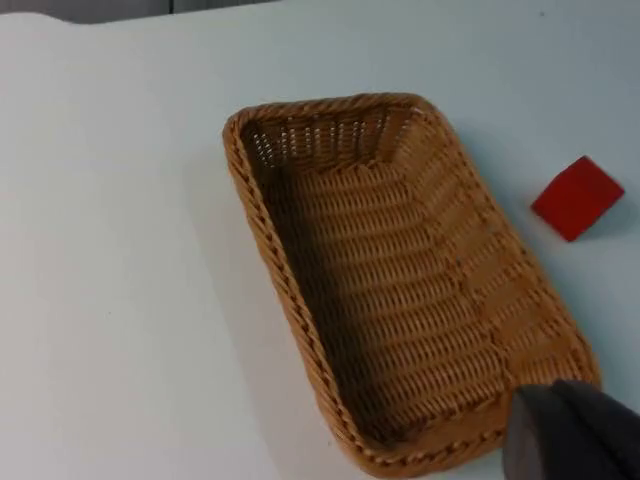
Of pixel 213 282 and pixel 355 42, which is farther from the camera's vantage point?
pixel 355 42

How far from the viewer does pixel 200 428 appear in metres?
0.406

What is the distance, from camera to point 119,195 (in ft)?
1.623

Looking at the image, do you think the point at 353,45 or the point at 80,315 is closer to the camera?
the point at 80,315

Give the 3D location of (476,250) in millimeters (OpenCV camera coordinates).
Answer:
(124, 0, 500)

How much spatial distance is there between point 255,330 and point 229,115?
220 mm

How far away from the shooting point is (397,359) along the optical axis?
459 millimetres

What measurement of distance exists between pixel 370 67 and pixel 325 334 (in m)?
0.323

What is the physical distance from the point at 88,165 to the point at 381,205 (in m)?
0.246

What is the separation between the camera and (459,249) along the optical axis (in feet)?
1.686

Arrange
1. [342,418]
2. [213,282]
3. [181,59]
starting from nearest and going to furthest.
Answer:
1. [342,418]
2. [213,282]
3. [181,59]

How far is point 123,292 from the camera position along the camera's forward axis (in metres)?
0.448

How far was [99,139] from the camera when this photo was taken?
521 millimetres

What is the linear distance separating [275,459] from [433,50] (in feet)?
1.582

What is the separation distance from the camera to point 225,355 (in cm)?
43.7

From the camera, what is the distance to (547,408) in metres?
0.105

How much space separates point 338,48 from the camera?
65.5 cm

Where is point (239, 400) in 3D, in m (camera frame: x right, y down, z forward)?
(-0.058, 0.103, 0.422)

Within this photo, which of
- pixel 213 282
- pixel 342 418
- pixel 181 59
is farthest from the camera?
pixel 181 59

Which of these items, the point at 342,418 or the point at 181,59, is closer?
the point at 342,418

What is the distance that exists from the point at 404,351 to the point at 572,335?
119 mm

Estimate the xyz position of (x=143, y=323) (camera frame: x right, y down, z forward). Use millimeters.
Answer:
(-128, 52, 438)

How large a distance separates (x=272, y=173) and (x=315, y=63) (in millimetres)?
170
